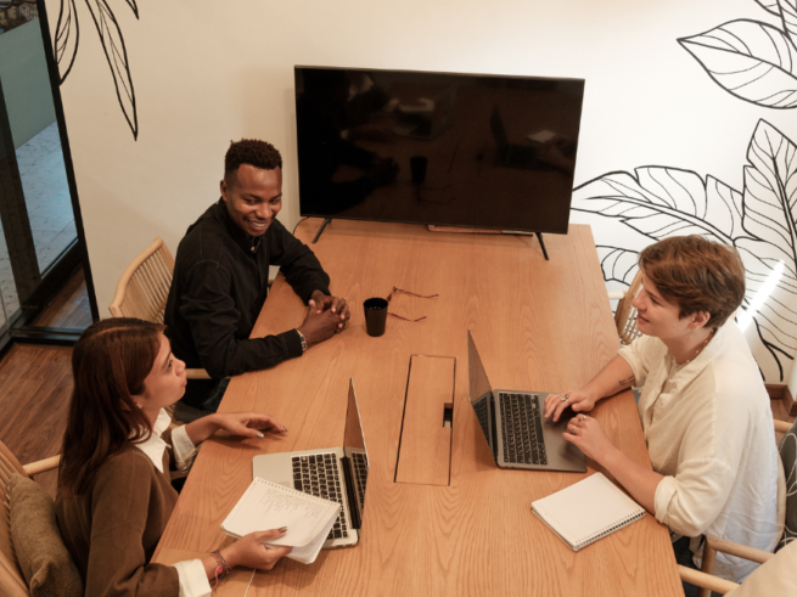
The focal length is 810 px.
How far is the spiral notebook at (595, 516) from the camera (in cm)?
173.3
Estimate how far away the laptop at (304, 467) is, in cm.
179.1
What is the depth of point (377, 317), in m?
2.355
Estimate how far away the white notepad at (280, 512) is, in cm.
165.3
